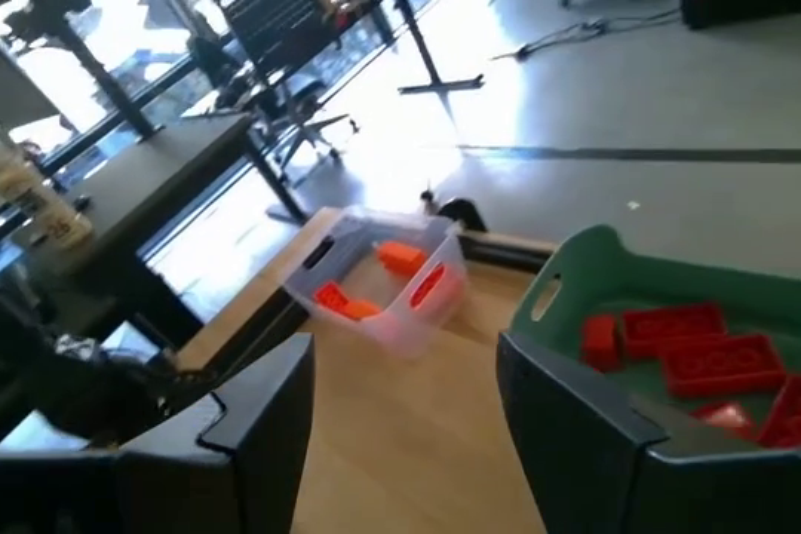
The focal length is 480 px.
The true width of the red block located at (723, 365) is 3.8 centimetres.
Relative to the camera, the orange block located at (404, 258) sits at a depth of 57.1 centimetres.
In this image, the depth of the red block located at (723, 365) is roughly 32.6 centimetres.
